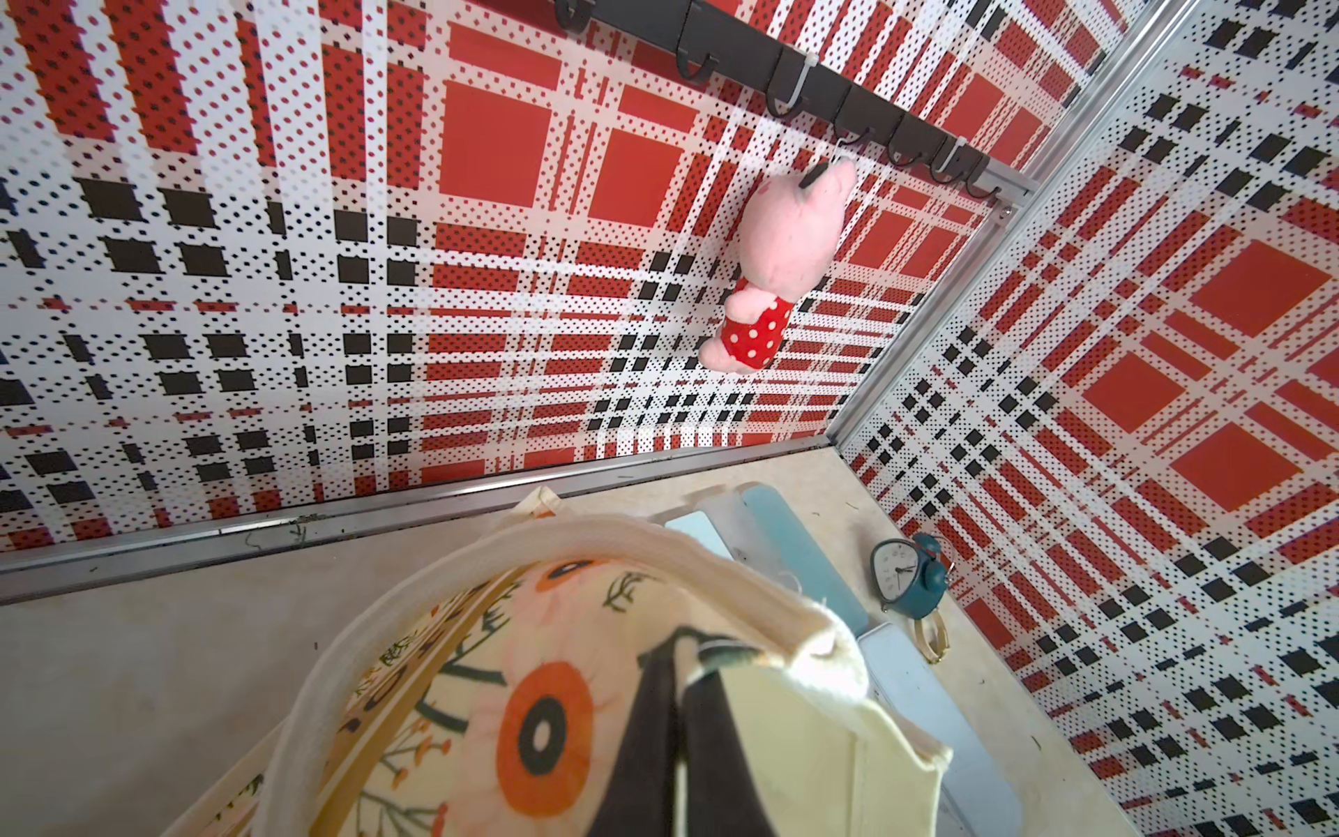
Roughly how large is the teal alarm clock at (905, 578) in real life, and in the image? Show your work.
Actual size ~ 9.4 cm
Opposite edges: (876, 586), (950, 568)
Size in the image = sqrt((950 - 876)**2 + (586 - 568)**2) = 76 px
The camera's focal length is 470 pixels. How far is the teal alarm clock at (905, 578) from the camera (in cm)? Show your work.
Distance = focal length * actual size / size in the image = 470 * 9.4 / 76 = 58.1 cm
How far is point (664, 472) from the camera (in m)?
0.684
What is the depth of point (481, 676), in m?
0.115
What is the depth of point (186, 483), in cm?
40.2
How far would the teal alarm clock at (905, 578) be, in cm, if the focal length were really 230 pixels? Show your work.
Distance = focal length * actual size / size in the image = 230 * 9.4 / 76 = 28.4 cm
